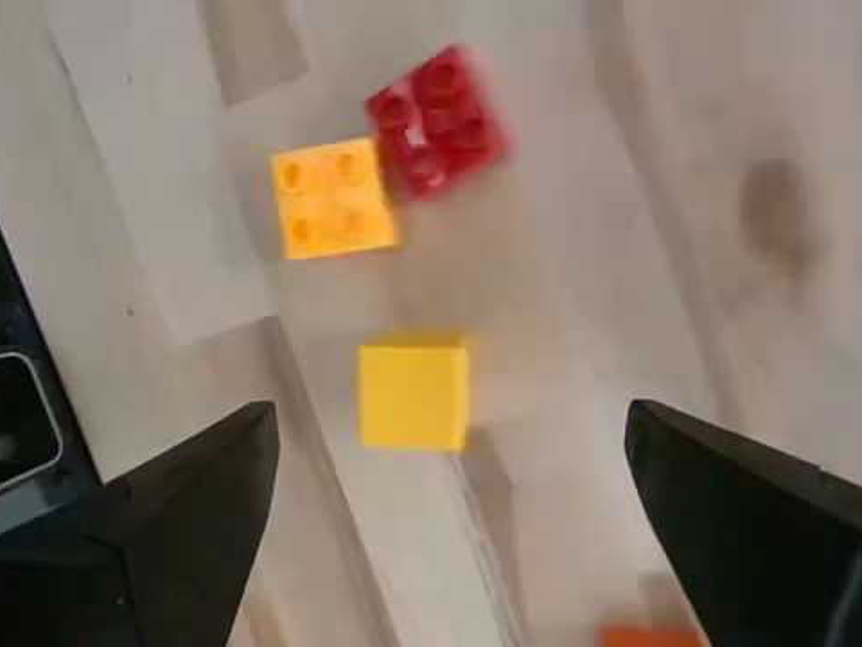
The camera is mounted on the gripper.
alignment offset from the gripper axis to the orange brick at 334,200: left: 3 centimetres and up: 3 centimetres
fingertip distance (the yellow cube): 6 centimetres
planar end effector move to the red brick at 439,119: left: 0 centimetres and up: 5 centimetres
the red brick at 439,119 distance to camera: 16 centimetres
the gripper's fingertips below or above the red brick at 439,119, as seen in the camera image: below
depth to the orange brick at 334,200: 17 centimetres
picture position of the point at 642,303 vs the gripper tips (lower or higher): higher
